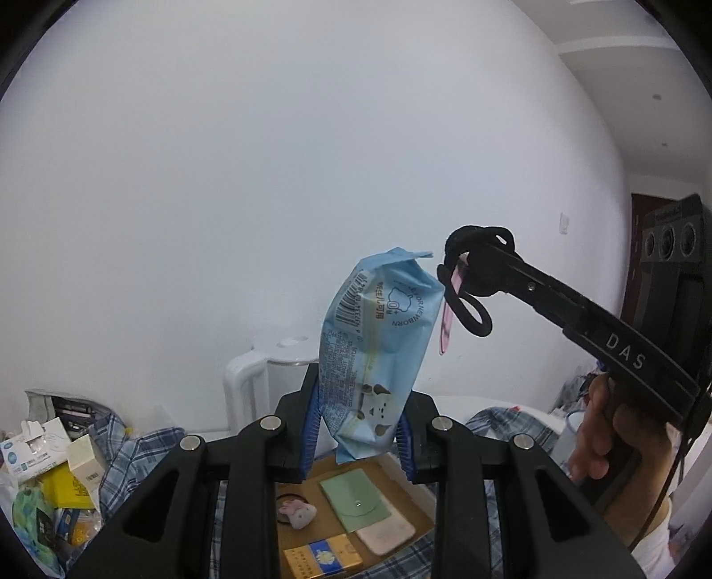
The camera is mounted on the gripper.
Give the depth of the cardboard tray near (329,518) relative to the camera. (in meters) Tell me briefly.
Approximately 0.29 m.
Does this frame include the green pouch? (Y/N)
Y
